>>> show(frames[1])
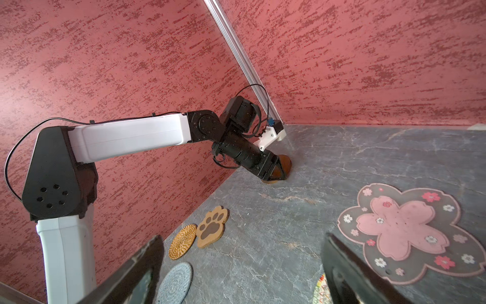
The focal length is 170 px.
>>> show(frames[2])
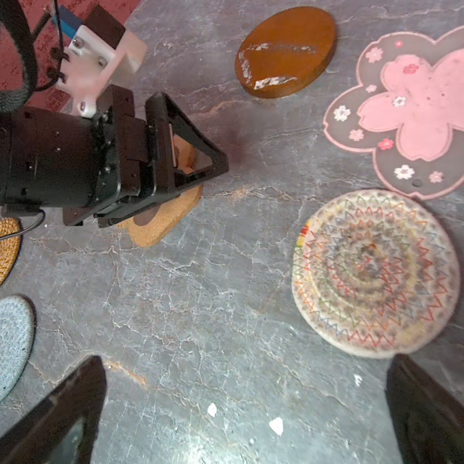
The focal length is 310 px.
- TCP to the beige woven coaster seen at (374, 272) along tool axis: 9.9cm.
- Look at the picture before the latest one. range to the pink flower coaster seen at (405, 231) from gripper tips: 29.2cm.
